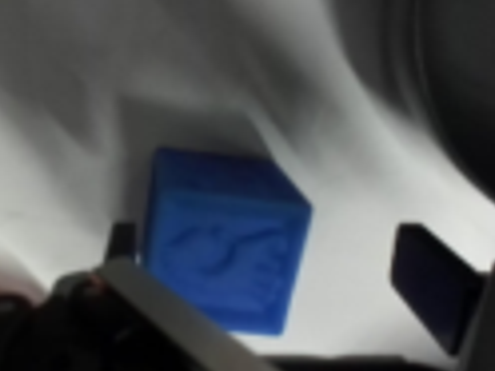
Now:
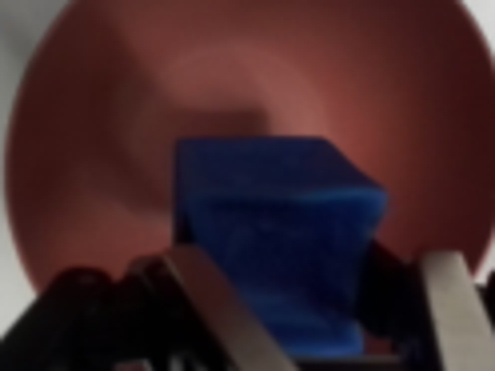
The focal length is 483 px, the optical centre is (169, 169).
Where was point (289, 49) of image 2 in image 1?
out of view
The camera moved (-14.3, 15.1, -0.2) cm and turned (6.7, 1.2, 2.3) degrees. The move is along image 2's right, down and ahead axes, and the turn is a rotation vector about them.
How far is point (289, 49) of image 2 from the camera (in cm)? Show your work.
Match in image 1: out of view, so can't triangulate
Depth: about 20.8 cm
